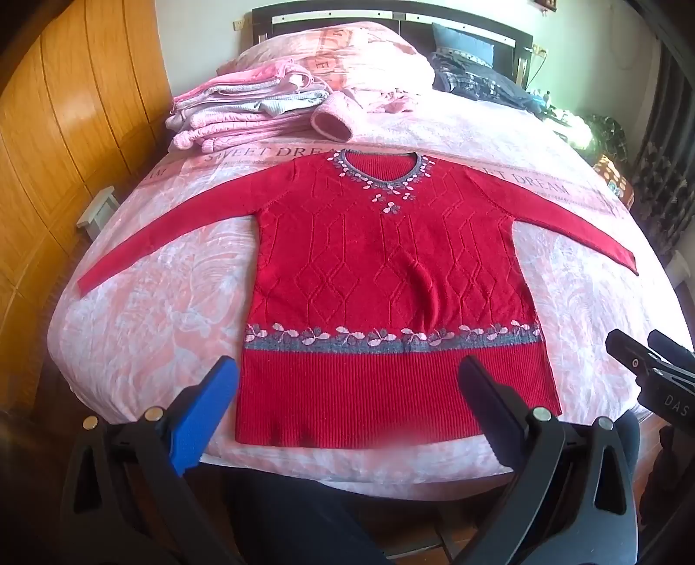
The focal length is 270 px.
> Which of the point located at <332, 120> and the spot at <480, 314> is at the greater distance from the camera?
point located at <332, 120>
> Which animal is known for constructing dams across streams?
The beaver is known for constructing dams across streams.
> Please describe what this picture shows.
A knitted garment with leaf-patterned trim is laid out flat on a bed, with folded bedding behind it and dark gripper jaws visible in the foreground.
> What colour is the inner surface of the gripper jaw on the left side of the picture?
The inner surface of the left gripper jaw is blue.
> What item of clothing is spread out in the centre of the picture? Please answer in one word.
Sweater
